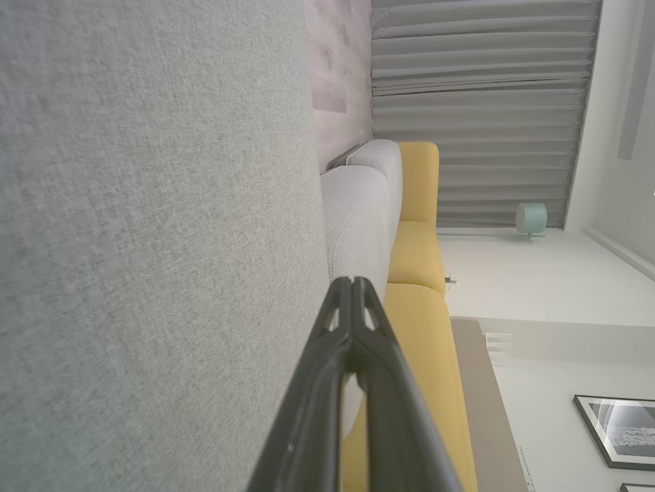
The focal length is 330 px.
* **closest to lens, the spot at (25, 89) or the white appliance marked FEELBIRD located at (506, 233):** not visible
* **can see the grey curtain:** yes
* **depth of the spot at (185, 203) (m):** 0.166
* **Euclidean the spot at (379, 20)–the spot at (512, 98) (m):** 1.492
